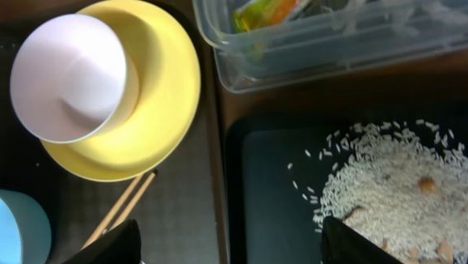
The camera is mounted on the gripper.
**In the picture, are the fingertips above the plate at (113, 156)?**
No.

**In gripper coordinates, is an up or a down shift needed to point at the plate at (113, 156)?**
In the end effector's frame, pointing straight at the plate at (113, 156) requires the gripper to move down.

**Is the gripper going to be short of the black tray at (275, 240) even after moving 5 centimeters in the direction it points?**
yes

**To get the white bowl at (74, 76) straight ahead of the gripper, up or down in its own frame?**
Shift up.

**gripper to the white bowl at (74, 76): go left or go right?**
Confirmed: left.

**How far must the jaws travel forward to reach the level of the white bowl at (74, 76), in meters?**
Something like 0.214 meters.

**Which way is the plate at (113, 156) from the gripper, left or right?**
The plate at (113, 156)? left.

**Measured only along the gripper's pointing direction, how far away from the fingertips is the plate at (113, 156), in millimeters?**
170 millimeters from the fingertips.

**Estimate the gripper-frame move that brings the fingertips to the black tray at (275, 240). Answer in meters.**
The gripper should go 0.045 meters right, 0.108 meters down and 0.111 meters forward.

